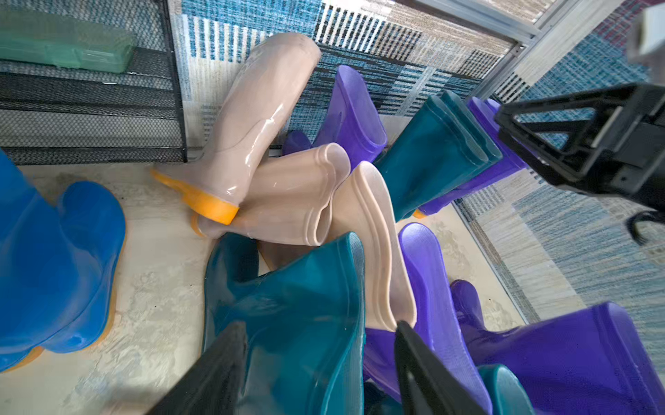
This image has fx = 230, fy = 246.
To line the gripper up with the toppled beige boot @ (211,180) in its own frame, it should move 15cm left and 3cm down.
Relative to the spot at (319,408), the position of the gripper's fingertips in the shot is higher.
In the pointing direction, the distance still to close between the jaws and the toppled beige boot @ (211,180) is 23cm.
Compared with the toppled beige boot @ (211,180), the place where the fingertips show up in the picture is lower.
